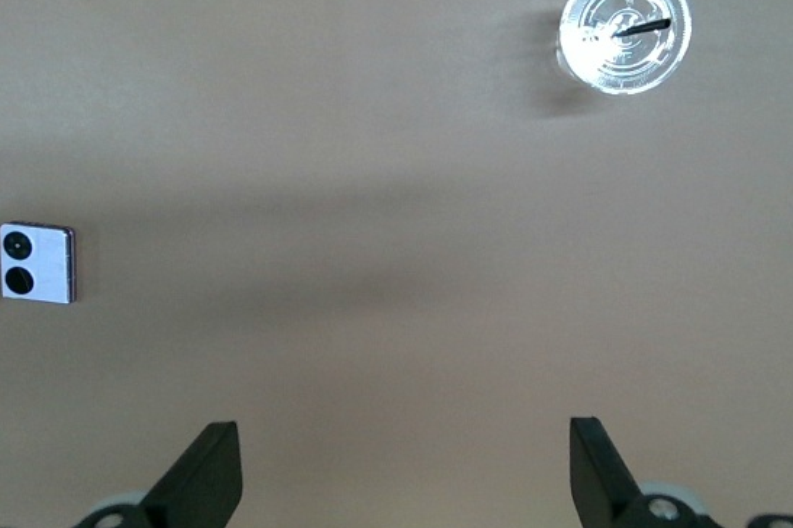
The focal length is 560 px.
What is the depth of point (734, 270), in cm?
59.3
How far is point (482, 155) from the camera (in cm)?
58.1
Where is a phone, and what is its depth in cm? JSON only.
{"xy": [38, 263], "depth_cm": 60.6}
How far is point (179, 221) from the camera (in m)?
0.608
